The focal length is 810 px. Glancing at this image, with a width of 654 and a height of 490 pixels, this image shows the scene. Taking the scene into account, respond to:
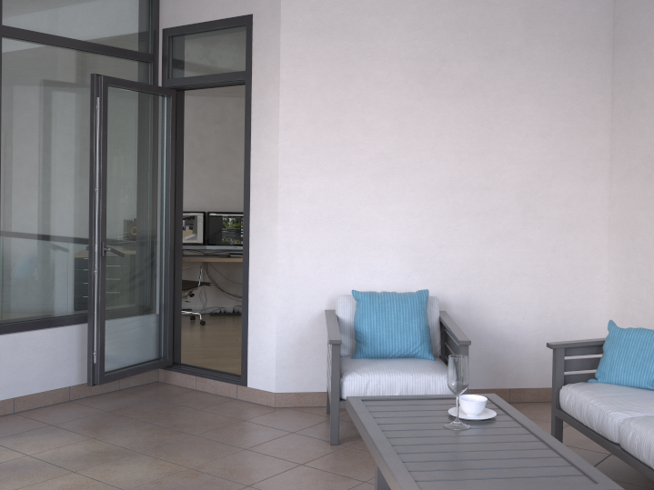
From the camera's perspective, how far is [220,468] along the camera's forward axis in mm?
4155

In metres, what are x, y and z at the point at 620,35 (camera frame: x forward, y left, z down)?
(5.36, -1.99, -1.42)

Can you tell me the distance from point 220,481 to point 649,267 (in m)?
2.91

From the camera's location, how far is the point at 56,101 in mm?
5312

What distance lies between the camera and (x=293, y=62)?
5213 millimetres

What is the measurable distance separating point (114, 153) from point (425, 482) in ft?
11.5

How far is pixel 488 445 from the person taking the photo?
3.03 metres

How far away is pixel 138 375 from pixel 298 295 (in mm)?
1447

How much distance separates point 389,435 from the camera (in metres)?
3.14

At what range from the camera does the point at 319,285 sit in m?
5.33

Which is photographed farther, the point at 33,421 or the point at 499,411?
the point at 33,421

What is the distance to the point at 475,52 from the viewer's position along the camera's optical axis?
17.6 feet

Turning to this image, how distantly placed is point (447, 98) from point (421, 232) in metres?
0.91

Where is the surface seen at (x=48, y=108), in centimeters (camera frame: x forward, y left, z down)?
(527, 181, -89)

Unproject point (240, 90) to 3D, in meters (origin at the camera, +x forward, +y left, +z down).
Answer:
(9.27, 1.00, -1.78)

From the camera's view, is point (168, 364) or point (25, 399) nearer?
point (25, 399)

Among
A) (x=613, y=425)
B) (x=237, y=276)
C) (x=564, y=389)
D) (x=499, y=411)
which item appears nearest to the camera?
(x=499, y=411)

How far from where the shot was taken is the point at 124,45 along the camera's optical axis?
5705 mm

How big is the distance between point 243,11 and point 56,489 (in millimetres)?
3196

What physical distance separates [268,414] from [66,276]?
1.64 meters

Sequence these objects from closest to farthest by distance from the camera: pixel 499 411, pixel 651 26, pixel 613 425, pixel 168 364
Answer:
pixel 499 411 → pixel 613 425 → pixel 651 26 → pixel 168 364

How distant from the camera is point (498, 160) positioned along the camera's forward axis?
542 centimetres

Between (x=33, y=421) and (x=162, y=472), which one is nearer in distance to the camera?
(x=162, y=472)
